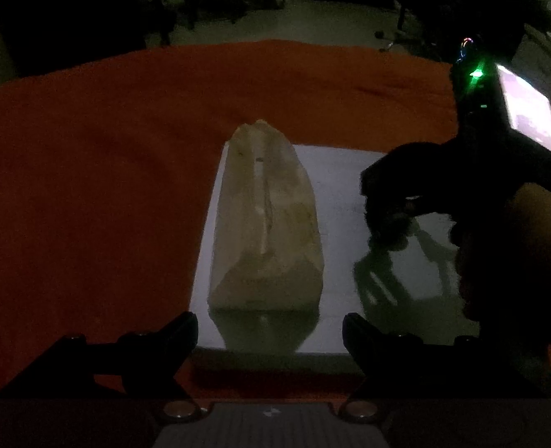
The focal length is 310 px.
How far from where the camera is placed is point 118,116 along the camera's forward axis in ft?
1.529

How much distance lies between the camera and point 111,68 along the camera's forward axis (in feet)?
1.905

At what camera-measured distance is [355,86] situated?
524 millimetres

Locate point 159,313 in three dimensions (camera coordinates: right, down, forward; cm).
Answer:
(-11.5, 8.7, 27.9)

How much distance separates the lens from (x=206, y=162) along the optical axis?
398 millimetres

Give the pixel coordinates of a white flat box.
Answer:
(339, 173)

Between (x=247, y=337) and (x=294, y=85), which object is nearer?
(x=247, y=337)

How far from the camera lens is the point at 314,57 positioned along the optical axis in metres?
0.586

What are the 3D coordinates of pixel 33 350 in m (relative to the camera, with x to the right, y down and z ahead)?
(-0.265, 0.133, 0.236)

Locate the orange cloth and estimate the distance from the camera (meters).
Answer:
(87, 164), 0.397 meters

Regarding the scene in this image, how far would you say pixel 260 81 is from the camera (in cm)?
52.2

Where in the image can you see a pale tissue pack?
(266, 223)

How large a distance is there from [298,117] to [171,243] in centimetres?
27.5

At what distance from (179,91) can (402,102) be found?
0.408 meters

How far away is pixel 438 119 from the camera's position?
0.478 m

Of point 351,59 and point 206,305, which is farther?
point 351,59

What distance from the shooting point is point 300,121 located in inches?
17.95

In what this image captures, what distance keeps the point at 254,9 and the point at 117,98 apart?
2.333 m

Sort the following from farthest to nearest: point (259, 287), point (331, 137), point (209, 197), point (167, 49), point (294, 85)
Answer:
point (167, 49) → point (294, 85) → point (331, 137) → point (209, 197) → point (259, 287)

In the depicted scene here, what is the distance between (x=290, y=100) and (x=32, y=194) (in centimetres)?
44.3
